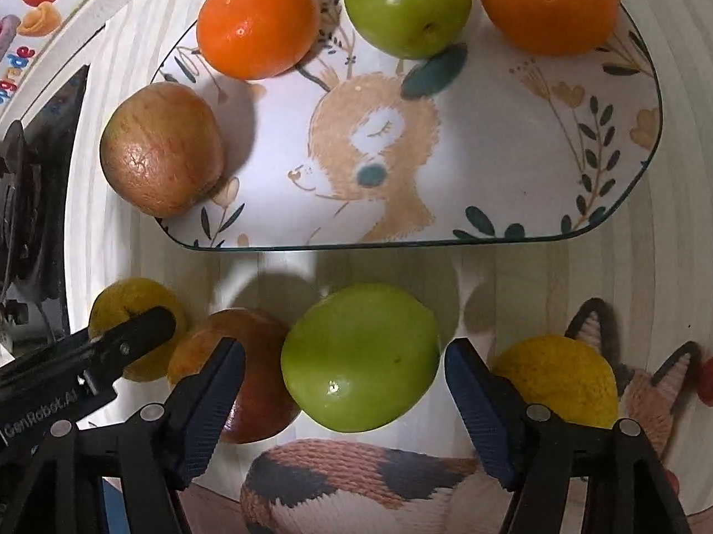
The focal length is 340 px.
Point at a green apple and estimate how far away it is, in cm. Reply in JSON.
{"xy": [360, 358], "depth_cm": 10.3}
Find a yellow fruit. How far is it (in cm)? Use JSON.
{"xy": [122, 301], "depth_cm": 15.1}
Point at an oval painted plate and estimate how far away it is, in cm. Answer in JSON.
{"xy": [486, 140], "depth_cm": 13.1}
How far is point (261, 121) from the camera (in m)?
0.172
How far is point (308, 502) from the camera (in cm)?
16.9
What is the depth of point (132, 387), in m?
0.227
